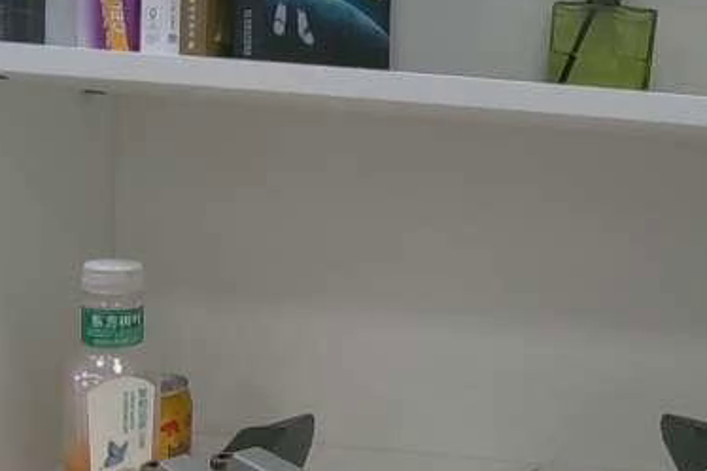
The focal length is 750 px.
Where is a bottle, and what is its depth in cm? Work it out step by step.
Location: (110, 417)
Edge pixels: (65, 405), (155, 405)
Size in the image = 155 - 65 = 90 px
Physical size ≈ 5.8 cm
Depth = focal length * physical size / size in the image = 750 * 5.8 / 90 = 48.3 cm
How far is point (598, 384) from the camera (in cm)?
72.1
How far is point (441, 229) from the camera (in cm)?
70.4
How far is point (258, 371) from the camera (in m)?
0.731
